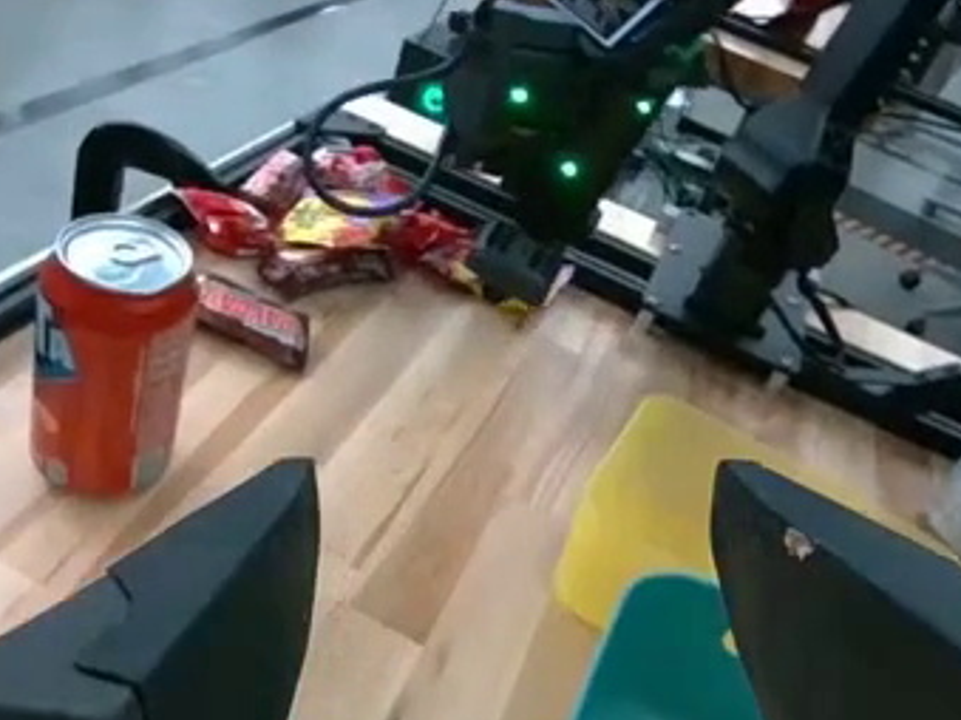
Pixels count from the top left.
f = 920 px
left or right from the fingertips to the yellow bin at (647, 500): Right
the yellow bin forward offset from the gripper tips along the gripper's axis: 13 inches
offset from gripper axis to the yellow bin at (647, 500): Right: 4 inches and down: 7 inches
